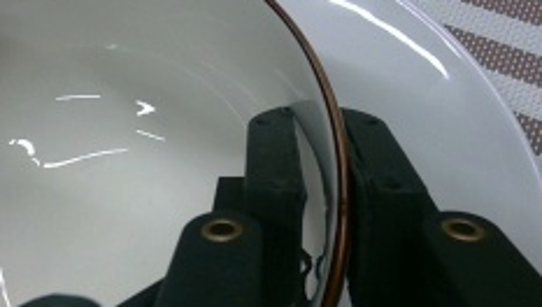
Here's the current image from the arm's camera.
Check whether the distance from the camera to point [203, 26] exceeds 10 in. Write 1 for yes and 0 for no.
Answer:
0
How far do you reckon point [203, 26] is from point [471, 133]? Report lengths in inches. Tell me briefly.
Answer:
Estimated: 3.2 in.
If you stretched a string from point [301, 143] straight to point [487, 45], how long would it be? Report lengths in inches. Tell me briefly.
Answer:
Looks like 4.0 in.
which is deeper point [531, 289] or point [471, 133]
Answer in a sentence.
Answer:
Point [471, 133] is further away.
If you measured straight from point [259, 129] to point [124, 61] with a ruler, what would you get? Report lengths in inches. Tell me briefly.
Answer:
Somewhere around 2.0 in.
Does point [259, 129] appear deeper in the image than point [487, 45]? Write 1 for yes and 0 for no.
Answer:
0
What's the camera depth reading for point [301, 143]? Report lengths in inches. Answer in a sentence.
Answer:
I'd estimate 3.7 in.
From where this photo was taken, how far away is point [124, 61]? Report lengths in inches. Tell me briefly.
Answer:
Maybe 4.8 in.
